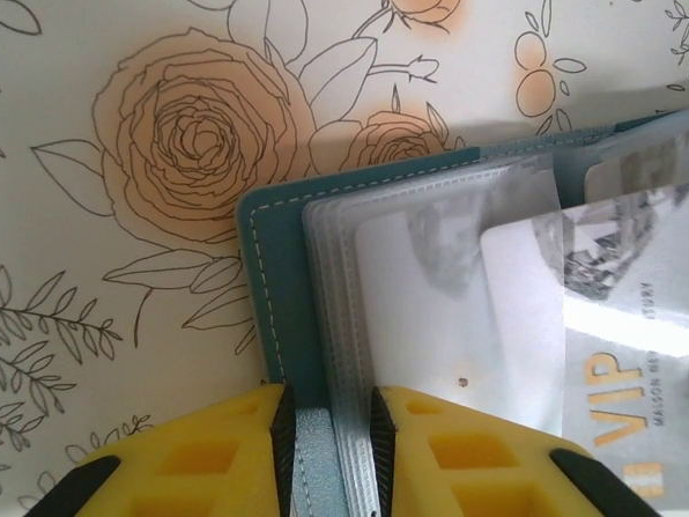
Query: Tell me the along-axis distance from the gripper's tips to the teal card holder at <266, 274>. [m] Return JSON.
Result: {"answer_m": 0.008}
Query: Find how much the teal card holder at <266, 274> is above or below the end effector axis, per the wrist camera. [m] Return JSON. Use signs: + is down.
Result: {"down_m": -0.027}
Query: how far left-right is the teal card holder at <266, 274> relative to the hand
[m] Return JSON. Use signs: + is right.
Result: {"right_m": -0.014}
